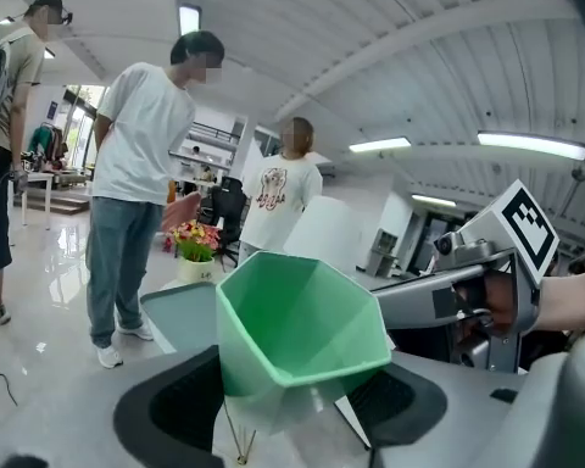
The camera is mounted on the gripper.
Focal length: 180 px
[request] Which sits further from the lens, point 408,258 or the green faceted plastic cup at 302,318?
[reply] point 408,258
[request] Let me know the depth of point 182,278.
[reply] ~1.6 ft
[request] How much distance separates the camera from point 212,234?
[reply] ~1.8 ft
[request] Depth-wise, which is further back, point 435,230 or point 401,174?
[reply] point 435,230
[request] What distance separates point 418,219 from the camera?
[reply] ~17.9 ft
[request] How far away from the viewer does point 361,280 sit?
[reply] ~13.1 ft
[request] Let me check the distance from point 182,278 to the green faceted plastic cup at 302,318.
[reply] ~1.7 ft
